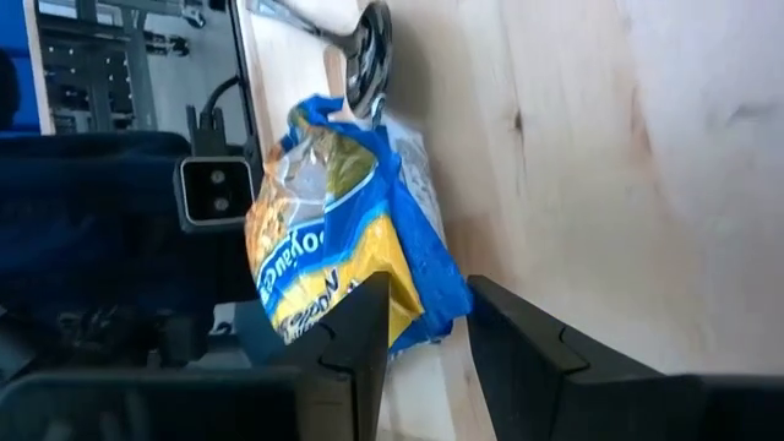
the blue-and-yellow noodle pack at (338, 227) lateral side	left
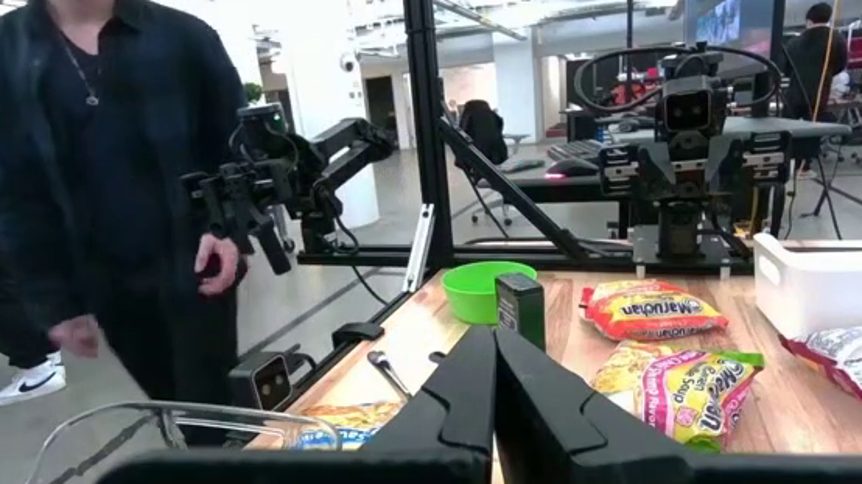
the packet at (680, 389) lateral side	right
